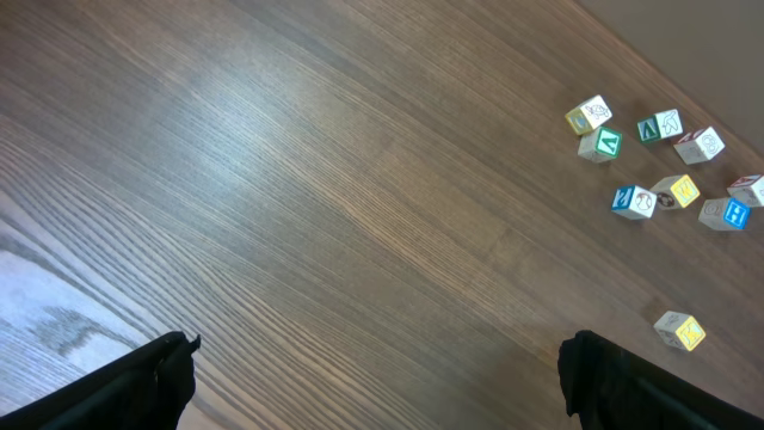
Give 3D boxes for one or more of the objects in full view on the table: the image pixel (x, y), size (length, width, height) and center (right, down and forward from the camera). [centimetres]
wooden alphabet block: [678, 330], [3.5, 3.4, 3.1], [34.8, 13.7, 45.3] cm
wooden alphabet block: [604, 143], [3.5, 3.3, 3.2], [25.5, -8.1, 45.7] cm
wooden alphabet block: [632, 202], [3.7, 3.4, 3.1], [29.7, -1.3, 45.8] cm
wooden alphabet block: [590, 115], [3.4, 3.2, 3.0], [24.4, -11.7, 45.9] cm
wooden alphabet block: [678, 191], [3.7, 3.6, 3.1], [35.1, -2.8, 46.7] cm
wooden alphabet block: [659, 126], [3.5, 3.0, 3.1], [33.9, -10.7, 47.2] cm
wooden alphabet block: [700, 146], [3.7, 3.4, 3.1], [39.1, -8.6, 47.8] cm

